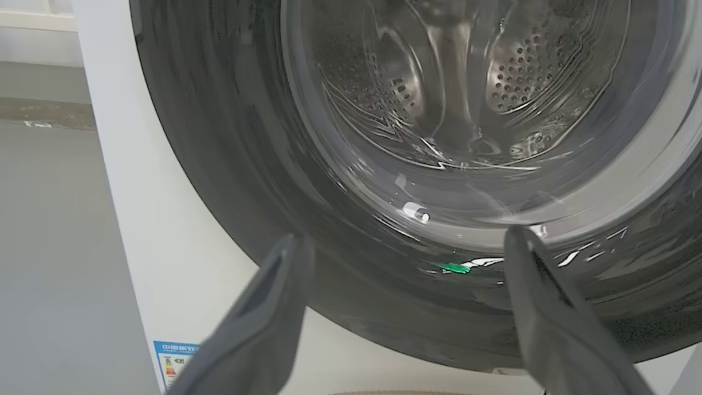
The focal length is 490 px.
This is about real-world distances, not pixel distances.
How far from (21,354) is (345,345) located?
1.399ft

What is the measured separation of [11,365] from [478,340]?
1.871 ft

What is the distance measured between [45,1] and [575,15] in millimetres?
1144

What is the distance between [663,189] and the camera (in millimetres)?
346

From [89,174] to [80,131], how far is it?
20.0cm

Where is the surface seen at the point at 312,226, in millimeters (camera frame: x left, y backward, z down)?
(29, -396, 22)

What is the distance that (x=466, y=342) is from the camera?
0.400 meters

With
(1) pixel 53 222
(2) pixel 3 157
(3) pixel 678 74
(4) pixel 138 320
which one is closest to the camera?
(3) pixel 678 74

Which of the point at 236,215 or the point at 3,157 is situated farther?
the point at 3,157

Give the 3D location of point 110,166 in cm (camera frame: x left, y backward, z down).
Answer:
(18.7, -41.8, -2.5)

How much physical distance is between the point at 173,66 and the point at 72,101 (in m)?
0.957

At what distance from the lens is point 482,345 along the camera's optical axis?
1.303 feet

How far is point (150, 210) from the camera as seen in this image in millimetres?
439

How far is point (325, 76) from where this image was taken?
1.240 ft

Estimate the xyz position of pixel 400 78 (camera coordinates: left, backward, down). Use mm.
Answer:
(-39, -394, -96)

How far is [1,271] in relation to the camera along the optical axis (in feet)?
2.608

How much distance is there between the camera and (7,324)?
0.710 m

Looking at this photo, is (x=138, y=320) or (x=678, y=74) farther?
(x=138, y=320)

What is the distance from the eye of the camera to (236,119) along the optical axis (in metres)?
0.362

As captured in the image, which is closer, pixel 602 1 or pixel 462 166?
pixel 602 1

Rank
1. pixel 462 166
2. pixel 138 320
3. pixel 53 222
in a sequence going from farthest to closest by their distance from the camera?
pixel 53 222, pixel 138 320, pixel 462 166

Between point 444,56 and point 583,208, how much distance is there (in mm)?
169

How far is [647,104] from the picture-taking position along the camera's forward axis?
1.178 ft
